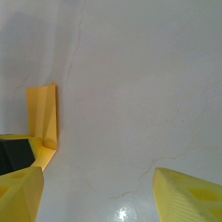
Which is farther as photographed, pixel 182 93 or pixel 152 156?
pixel 152 156

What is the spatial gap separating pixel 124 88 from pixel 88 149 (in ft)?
0.318

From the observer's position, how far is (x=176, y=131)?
0.170 m

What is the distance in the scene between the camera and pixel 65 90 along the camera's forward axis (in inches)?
10.36

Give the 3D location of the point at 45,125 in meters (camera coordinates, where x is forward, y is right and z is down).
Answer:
(0.299, -0.111, 0.024)

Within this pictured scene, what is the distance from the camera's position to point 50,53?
11.08 inches

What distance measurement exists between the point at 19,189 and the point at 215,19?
6.83 inches

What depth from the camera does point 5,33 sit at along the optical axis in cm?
38.1

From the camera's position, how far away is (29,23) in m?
0.316

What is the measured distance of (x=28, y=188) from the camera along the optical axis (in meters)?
0.074

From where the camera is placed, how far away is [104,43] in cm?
21.5

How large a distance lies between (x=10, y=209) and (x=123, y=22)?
195 mm

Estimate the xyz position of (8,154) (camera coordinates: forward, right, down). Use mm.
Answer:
(237, -140, 61)

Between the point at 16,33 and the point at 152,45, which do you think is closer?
the point at 152,45

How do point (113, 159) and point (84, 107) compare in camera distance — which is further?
point (84, 107)

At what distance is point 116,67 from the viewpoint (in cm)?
20.6

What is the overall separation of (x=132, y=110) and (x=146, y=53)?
60 millimetres
